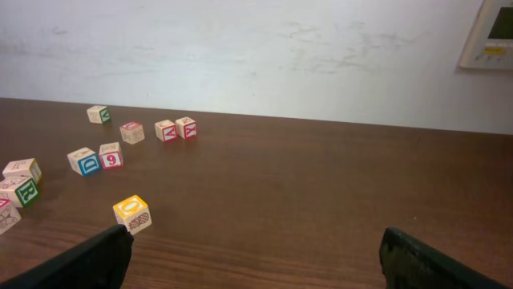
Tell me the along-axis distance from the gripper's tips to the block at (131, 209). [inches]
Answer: 6.7 inches
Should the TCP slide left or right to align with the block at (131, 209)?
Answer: left
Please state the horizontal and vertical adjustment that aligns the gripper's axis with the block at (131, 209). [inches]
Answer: left by 5.7 inches, down by 4.9 inches
